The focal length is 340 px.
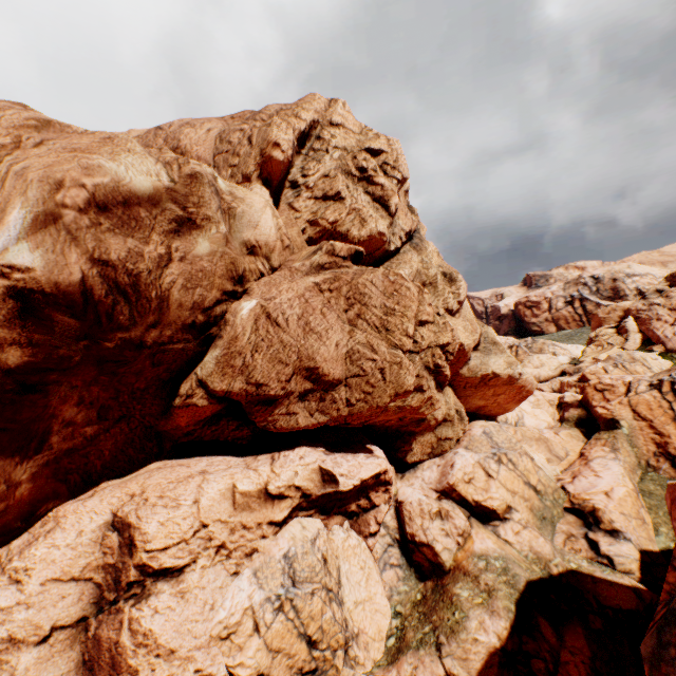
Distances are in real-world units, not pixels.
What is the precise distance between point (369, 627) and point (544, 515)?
39.0 ft

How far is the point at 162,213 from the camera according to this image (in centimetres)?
1266

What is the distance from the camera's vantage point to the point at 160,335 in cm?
1288

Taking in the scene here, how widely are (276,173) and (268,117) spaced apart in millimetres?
5989

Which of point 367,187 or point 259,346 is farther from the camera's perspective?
point 367,187

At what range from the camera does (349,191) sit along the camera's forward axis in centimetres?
2139

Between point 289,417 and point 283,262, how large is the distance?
8881 millimetres

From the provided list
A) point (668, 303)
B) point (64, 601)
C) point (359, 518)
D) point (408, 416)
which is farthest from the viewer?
point (668, 303)

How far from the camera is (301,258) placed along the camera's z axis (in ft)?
61.5

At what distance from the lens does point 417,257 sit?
77.2 ft

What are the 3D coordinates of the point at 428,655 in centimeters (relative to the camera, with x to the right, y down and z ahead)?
(396, 1392, 1483)

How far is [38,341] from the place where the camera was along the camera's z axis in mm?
9492

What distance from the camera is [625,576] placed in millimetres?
15898

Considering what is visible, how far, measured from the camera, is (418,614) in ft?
55.8

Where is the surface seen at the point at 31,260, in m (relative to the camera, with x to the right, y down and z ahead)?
(-8.10, -2.05, 8.92)

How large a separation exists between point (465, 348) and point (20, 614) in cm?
2245

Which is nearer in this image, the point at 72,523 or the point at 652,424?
the point at 72,523

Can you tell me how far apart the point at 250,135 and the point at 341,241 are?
8180 millimetres

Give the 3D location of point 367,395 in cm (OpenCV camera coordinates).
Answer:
(142, 282, 1655)

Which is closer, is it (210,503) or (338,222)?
(210,503)

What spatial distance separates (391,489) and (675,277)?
42940 millimetres

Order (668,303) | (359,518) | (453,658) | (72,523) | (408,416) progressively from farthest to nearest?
(668,303) → (408,416) → (359,518) → (453,658) → (72,523)

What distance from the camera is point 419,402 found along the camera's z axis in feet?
63.8
